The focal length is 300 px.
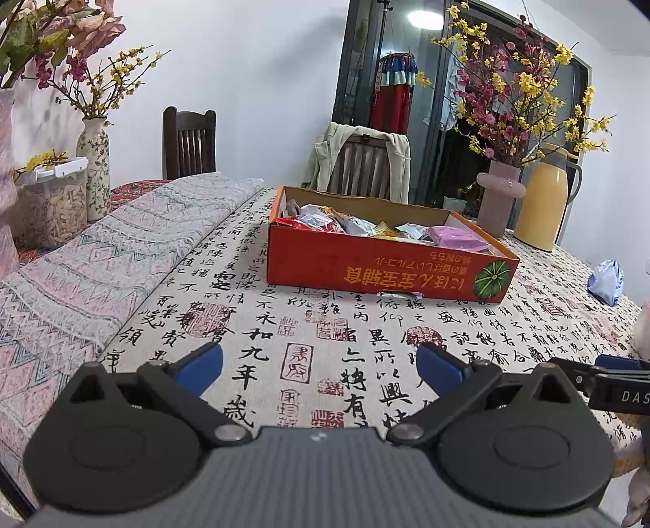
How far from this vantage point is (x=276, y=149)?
187.7cm

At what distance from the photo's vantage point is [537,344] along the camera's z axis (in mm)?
289

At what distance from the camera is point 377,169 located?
148.5 cm

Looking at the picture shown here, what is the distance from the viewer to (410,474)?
0.150 ft

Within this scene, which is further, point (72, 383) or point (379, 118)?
point (379, 118)

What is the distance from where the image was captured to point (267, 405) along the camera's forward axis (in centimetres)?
19.0

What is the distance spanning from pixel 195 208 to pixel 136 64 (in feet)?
0.929

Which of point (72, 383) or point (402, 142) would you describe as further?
point (402, 142)

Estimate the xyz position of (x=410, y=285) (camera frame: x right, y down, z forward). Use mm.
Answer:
(104, 19, 345)

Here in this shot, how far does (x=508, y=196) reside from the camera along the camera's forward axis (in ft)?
2.214

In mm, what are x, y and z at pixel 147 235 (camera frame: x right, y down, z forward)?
(-257, -51, 399)

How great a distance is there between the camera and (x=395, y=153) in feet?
4.669

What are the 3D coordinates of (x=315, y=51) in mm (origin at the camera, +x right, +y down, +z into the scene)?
(-32, -1463, 1660)

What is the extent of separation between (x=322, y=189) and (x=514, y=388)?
148.3 centimetres

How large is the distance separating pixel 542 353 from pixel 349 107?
6.794ft

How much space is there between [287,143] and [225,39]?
2.929 feet

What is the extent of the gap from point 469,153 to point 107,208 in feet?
11.889

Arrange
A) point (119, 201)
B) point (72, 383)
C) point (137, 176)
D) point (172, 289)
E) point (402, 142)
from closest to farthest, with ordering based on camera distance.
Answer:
point (72, 383)
point (172, 289)
point (119, 201)
point (137, 176)
point (402, 142)

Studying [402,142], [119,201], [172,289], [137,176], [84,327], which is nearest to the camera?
[84,327]

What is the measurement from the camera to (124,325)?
226 mm

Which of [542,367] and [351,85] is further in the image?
[351,85]

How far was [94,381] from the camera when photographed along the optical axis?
7.2 centimetres

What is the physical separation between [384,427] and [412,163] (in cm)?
225.9
